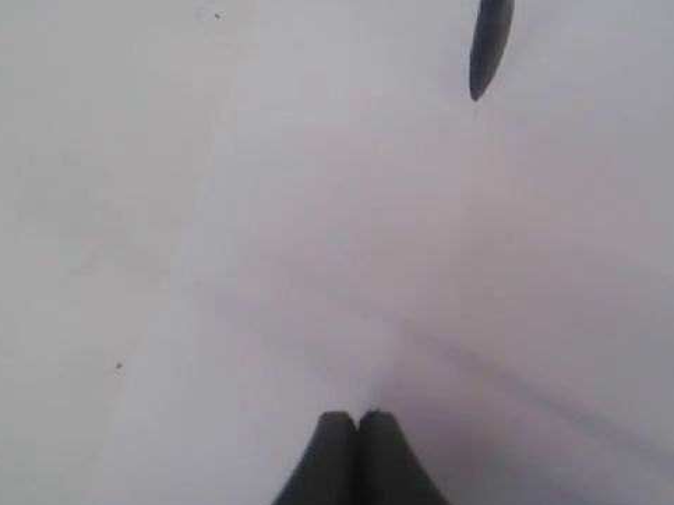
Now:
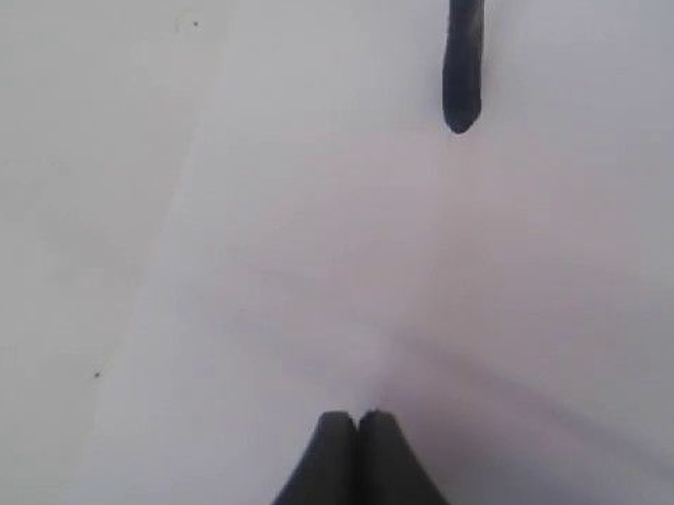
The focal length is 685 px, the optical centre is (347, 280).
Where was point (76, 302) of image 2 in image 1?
[98, 292]
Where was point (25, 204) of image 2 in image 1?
[48, 194]
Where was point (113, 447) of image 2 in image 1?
[136, 437]
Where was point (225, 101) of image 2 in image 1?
[246, 92]
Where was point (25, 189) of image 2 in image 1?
[48, 179]
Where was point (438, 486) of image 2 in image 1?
on the gripper
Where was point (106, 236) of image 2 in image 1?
[128, 227]
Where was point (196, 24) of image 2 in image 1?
[217, 15]
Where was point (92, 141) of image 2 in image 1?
[114, 132]
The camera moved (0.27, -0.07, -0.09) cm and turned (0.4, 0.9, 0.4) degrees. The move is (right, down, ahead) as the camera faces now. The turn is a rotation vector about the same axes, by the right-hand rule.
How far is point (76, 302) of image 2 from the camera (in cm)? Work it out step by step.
Same point in image 1: (98, 292)
Lens distortion: small
Without the rotation = (98, 292) rotated by (-0.4, -0.9, -0.4) degrees = (86, 299)
Shift in x = 86 - 76 = 10 px
Pixels from centre = 86 - 347 = -261 px
Depth = (focal length × move right - pixels from centre × move ahead) / shift = (685 × 0.27 - (-261) × (-0.09)) / 10 = (184.95 - 23.49) / 10 = 161.46 / 10 = 16.1 cm
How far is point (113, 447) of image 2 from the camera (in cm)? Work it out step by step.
Same point in image 1: (136, 437)
Lens distortion: small
Without the rotation = (136, 437) rotated by (-0.4, -0.9, -0.4) degrees = (125, 444)
Shift in x = 125 - 113 = 12 px
Pixels from centre = 125 - 347 = -222 px
Depth = (focal length × move right - pixels from centre × move ahead) / shift = (685 × 0.27 - (-222) × (-0.09)) / 12 = (184.95 - 19.98) / 12 = 164.97 / 12 = 13.7 cm
